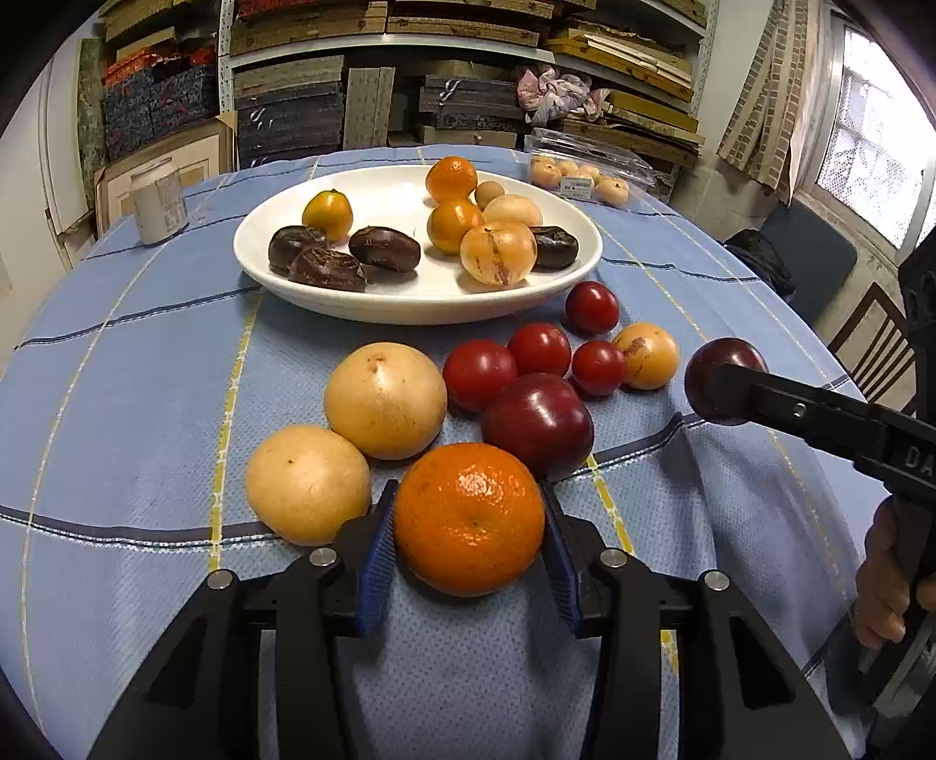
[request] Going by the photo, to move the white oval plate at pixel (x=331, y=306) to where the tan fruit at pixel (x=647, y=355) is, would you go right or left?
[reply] Right.
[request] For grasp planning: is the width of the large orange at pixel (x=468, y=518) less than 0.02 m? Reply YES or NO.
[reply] NO.
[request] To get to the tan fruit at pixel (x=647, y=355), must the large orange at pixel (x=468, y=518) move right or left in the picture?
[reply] Right.
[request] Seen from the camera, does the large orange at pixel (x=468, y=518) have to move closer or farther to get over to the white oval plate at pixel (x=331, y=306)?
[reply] Farther.
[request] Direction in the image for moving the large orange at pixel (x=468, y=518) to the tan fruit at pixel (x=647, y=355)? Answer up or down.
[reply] Up.
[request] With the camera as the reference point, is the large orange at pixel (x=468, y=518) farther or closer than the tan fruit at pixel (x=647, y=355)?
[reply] Closer.
